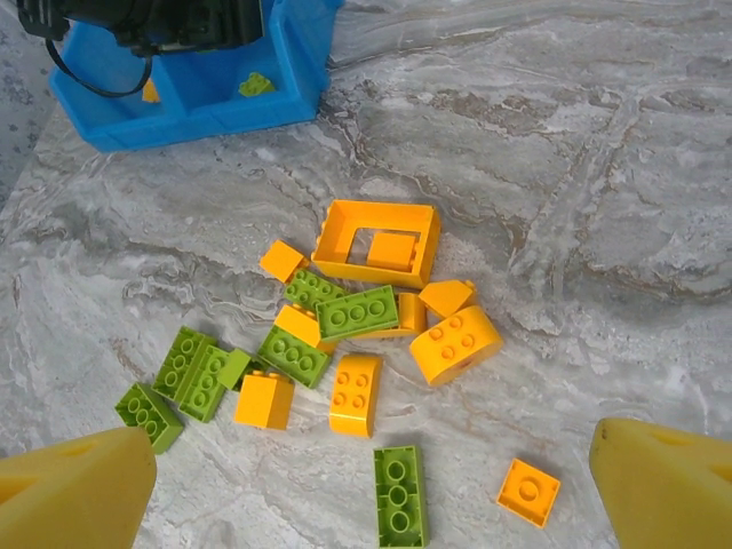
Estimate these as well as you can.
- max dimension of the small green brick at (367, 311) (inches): 2.5
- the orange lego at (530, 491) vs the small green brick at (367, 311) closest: orange lego
